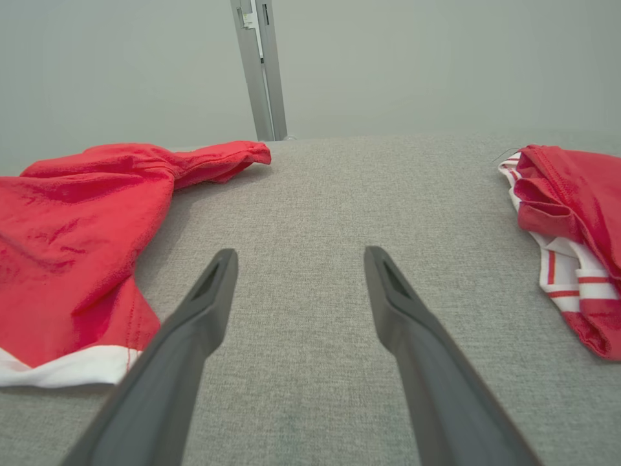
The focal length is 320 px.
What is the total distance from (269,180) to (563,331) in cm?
25.2

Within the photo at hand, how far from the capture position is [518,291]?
200 mm

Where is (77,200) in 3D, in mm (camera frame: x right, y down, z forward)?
(-187, -26, 242)

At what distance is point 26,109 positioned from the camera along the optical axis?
733 millimetres

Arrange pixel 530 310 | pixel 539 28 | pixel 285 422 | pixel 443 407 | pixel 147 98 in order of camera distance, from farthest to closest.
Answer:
1. pixel 147 98
2. pixel 539 28
3. pixel 530 310
4. pixel 285 422
5. pixel 443 407

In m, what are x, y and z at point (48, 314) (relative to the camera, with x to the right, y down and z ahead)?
(-0.164, 0.052, 0.187)

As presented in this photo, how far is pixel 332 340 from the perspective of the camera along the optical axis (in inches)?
7.20

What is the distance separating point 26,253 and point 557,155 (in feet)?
1.251

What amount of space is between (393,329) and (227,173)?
0.273m

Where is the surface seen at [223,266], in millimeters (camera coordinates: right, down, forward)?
(-27, 10, 97)

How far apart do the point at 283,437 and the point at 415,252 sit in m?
0.143

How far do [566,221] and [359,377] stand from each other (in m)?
0.152

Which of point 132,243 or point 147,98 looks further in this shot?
point 147,98

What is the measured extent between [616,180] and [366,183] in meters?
0.178

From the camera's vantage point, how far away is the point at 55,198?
23.6 cm

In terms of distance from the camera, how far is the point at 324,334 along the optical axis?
186 mm

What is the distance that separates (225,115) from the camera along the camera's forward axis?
0.720m

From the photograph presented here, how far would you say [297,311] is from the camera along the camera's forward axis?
19.8 centimetres

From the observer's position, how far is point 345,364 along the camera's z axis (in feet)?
0.568

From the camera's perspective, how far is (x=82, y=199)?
0.244m

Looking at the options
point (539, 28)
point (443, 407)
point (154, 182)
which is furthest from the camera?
point (539, 28)

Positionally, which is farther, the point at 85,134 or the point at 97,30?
the point at 85,134
